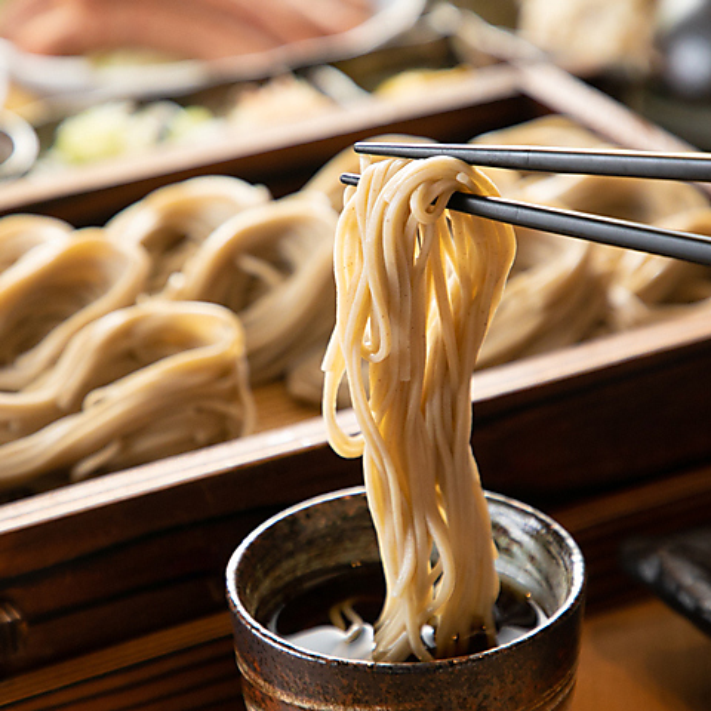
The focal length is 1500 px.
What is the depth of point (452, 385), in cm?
35.2
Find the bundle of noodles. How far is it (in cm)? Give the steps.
Position in the image: (416, 390)
Endpoints: (408, 163), (430, 656)
Apparent span = sqrt((430 - 408)^2 + (656 - 163)^2) = 493 px
Actual span: about 11.5 cm
Depth = focal length * actual span / apparent span = 1500 * 11.5 / 493 = 35.0 cm
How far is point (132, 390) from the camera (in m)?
0.452
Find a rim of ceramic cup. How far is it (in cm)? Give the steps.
Position in the image: (409, 664)
Endpoints: (228, 593), (584, 578)
Apparent span = sqrt((584 - 228)^2 + (593 - 578)^2) = 356 px
Actual span: about 8.2 cm
Depth = focal length * actual span / apparent span = 1500 * 8.2 / 356 = 34.6 cm
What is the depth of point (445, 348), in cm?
35.0
